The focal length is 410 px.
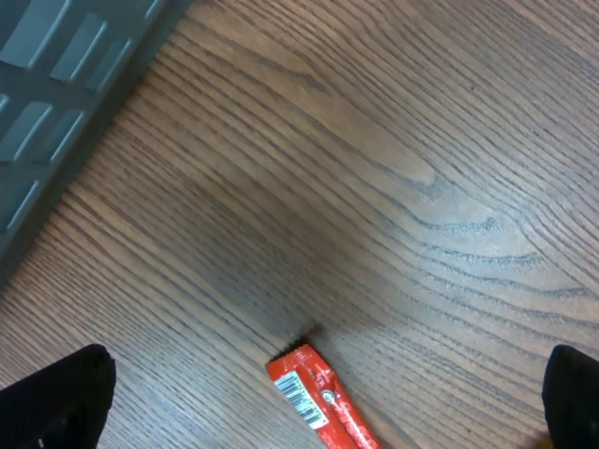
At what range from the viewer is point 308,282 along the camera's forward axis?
0.220 metres

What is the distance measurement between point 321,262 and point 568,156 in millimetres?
140

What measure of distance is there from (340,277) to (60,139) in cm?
14.6

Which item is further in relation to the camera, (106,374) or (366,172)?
(366,172)

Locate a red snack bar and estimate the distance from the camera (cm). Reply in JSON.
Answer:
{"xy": [320, 402], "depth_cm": 21.5}

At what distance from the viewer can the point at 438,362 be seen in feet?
0.710

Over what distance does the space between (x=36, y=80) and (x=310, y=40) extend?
0.126 meters

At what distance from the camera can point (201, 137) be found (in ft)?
0.723

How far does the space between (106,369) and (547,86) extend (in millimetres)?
225

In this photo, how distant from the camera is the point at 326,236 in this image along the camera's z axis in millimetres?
217

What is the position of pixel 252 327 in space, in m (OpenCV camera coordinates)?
(-0.026, 0.057, 0.226)

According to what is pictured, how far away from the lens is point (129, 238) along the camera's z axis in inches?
9.02

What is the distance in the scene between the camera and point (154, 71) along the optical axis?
220 millimetres

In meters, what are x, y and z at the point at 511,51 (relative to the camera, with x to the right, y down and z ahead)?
(0.108, -0.088, 0.199)

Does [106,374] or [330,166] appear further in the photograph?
[330,166]

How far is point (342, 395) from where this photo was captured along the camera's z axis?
0.703 feet

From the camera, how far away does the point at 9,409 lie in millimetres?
68
